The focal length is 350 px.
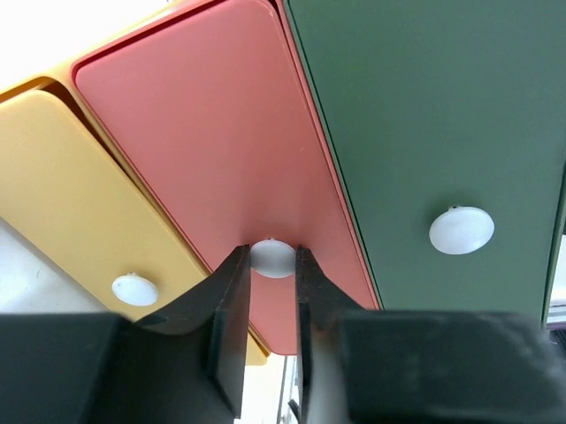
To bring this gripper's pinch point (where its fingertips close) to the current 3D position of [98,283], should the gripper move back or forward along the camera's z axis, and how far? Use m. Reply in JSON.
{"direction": "forward", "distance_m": 0.024}

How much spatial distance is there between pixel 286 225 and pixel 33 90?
0.096 metres

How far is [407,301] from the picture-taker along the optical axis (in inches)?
6.42

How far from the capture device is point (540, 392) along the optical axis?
0.095 ft

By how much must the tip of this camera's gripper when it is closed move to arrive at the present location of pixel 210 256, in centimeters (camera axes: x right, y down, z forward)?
(-2.8, 0.1, 0.7)

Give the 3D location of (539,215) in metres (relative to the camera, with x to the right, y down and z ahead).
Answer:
(0.090, 0.001, 0.123)

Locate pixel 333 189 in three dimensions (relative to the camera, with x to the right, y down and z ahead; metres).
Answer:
(0.017, -0.008, 0.124)

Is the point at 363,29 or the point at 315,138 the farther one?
the point at 315,138

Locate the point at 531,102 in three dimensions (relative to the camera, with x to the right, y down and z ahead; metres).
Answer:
(0.069, -0.031, 0.096)

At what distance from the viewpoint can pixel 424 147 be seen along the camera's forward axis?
0.109 meters

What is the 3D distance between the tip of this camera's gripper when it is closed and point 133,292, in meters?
0.070

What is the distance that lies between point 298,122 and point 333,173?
23mm

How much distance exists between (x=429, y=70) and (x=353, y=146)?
30 millimetres

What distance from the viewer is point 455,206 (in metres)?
0.122

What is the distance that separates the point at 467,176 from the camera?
0.114 m

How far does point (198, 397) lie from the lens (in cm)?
6.3

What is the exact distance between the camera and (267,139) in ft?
0.372

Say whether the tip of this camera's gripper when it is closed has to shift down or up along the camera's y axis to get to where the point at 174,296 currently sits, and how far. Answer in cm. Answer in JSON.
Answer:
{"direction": "down", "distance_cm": 2.3}

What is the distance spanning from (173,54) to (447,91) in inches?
3.07

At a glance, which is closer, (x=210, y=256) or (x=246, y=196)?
(x=246, y=196)

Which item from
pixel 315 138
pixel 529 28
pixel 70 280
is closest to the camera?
pixel 529 28

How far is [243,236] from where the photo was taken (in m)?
0.145

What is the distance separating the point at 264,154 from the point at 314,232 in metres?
0.040

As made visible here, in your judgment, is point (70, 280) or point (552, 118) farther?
point (70, 280)

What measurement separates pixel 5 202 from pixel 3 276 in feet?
0.108

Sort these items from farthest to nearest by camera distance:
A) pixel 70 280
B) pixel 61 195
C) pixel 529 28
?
pixel 70 280 > pixel 61 195 > pixel 529 28

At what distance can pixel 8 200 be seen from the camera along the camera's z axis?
0.460 ft
